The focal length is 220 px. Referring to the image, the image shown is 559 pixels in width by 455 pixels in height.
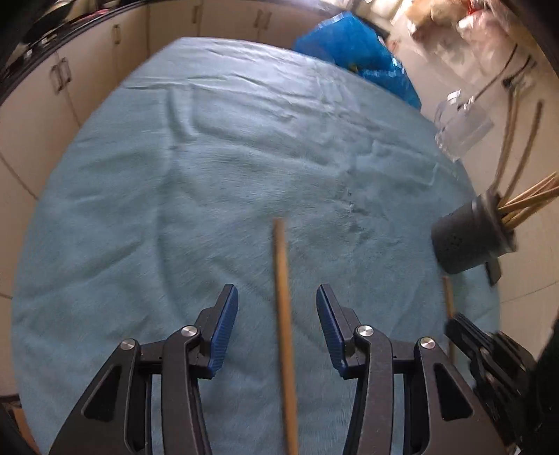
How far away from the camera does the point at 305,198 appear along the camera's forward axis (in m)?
0.18

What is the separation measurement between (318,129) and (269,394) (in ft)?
0.84

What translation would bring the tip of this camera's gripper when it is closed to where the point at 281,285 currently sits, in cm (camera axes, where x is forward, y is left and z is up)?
(1.2, -0.2, 0.1)

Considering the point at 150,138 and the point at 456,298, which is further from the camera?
the point at 456,298

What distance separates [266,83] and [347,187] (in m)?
0.18

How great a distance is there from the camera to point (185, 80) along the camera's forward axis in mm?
206

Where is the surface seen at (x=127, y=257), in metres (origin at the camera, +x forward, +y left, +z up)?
(0.121, 0.103, -0.016)

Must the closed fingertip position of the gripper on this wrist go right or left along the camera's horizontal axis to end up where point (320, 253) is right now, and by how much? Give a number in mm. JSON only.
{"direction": "right", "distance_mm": 34}

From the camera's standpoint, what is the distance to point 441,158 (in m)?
0.32

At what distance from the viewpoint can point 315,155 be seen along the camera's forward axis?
8.03 inches

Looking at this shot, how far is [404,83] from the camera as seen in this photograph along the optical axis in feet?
1.30

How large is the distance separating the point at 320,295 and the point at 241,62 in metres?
0.34

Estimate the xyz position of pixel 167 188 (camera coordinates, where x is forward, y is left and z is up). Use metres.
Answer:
(0.148, 0.086, 0.036)

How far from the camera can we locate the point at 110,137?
0.486ft

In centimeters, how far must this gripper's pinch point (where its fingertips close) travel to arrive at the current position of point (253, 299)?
1.8

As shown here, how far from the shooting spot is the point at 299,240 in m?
0.16

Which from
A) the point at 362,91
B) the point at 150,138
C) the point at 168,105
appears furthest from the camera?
the point at 362,91

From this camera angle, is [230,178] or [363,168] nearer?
[230,178]

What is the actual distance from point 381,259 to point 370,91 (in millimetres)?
358

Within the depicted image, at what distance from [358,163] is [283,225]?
0.13m

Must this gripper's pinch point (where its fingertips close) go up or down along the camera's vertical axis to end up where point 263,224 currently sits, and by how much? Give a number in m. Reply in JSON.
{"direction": "up", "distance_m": 0.042}

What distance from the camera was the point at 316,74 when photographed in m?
0.30

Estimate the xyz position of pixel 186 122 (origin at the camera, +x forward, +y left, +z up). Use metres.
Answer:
(0.178, 0.090, 0.110)

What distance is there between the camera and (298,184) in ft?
0.60

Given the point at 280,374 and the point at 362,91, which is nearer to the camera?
the point at 280,374

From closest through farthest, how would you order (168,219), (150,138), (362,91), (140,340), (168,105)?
(140,340), (168,219), (150,138), (168,105), (362,91)

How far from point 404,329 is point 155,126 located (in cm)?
30.5
